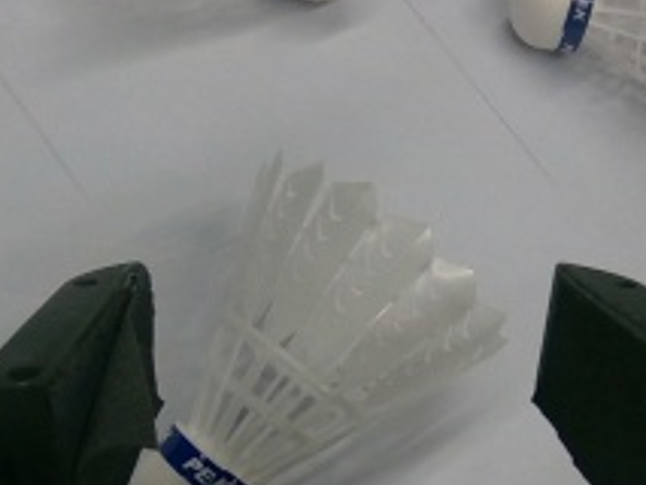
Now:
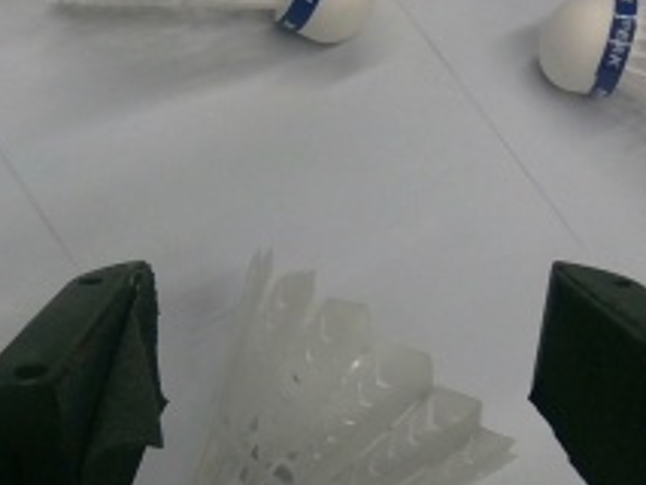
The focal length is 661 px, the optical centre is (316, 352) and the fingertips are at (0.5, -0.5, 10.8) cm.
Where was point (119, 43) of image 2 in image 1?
out of view
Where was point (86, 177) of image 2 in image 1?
[94, 117]
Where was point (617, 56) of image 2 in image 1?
[581, 10]
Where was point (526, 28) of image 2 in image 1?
out of view
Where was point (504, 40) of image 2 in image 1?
[478, 2]
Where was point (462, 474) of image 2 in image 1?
[461, 350]
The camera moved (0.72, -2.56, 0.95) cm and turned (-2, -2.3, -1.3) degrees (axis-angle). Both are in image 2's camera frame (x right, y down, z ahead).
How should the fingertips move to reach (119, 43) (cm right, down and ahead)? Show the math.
Same point in image 1: out of view, so can't triangulate
Depth ≈ 17.5 cm
Right of the camera = (x - centre x) * depth / focal length = (119 - 316) * 17.5 / 661 = -5.2 cm
Down from the camera = (y - centre y) * depth / focal length = (43 - 352) * 17.5 / 661 = -8.2 cm
From the fingertips = (right, down, depth) - fingertips = (-5.2, -8.2, 17.5) - (0.5, -0.5, 10.8) = (-5.7, -7.7, 6.7) cm
Between the fingers? no
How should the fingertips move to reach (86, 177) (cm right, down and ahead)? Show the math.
Same point in image 1: (94, 117)
Lens distortion: small
With the camera's turn undone = (94, 117) rotated by (2, 2.3, 1.3) degrees = (126, 89)
Parallax in y = 89 - 177 = -88 px
Pixels from centre = 89 - 352 = -263 px
Depth = (focal length * move down - pixels from centre * move ahead) / parallax = (661 * (-2.56) - (-263) * 0.95) / (-88) = (-1692.16 - (-249.85)) / (-88) = -1442.31 / (-88) = 16.4 cm
Right of the camera = (x - centre x) * depth / focal length = (86 - 316) * 16.4 / 661 = -5.7 cm
Down from the camera = (y - centre y) * depth / focal length = (177 - 352) * 16.4 / 661 = -4.3 cm
From the fingertips = (right, down, depth) - fingertips = (-5.7, -4.3, 16.4) - (0.5, -0.5, 10.8) = (-6.2, -3.8, 5.6) cm
Between the fingers? no
